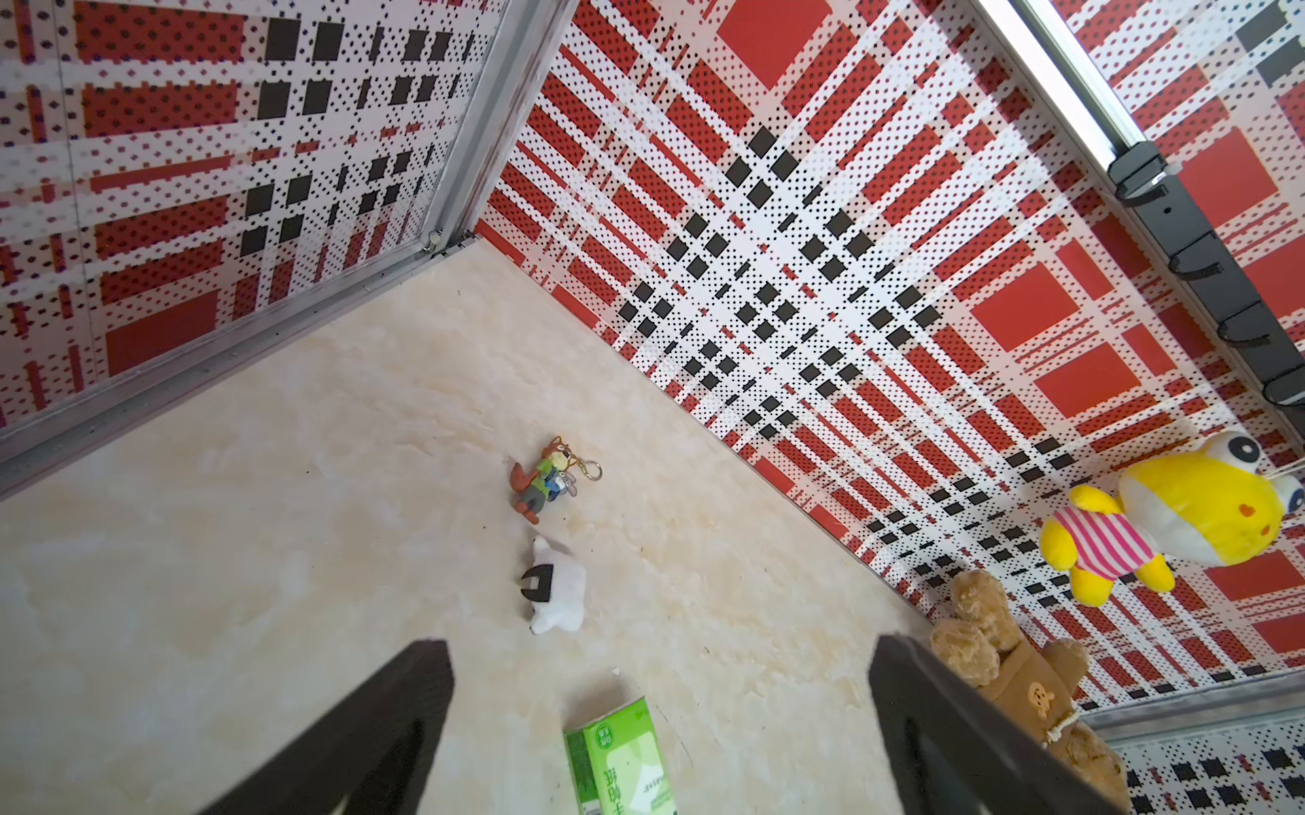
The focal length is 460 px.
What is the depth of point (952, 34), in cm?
37.0
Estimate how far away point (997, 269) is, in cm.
46.1
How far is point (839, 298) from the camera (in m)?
0.520
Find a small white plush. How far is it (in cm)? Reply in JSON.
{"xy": [554, 595], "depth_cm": 32.2}
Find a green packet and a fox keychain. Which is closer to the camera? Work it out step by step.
Green packet: pixel (618, 773), depth ≈ 28.0 cm
Fox keychain: pixel (537, 485), depth ≈ 37.3 cm
Depths: 28.0 < 37.3
Closer to the camera: green packet
